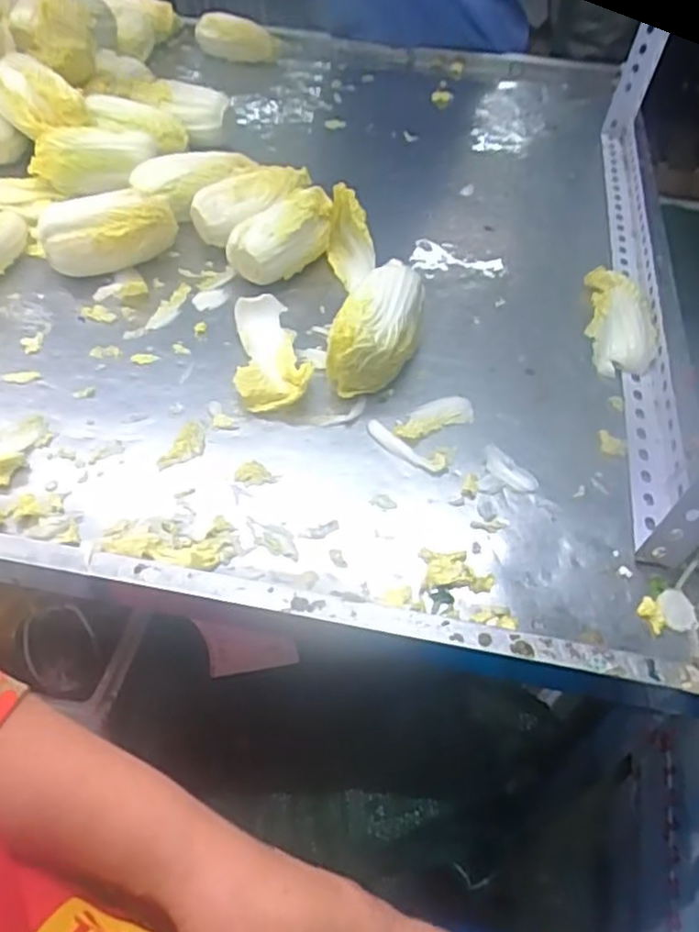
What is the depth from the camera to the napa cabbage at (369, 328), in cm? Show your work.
Edges: (413, 269), (340, 397)
Real size across the line of sight ≈ 13.9 cm
Size in the image = √((413 - 340)² + (397 - 269)²) = 147 px
Focal length ≈ 690 px
Distance from the camera = focal length × real size / size in the image = 690 × 13.9 / 147 = 65.2 cm
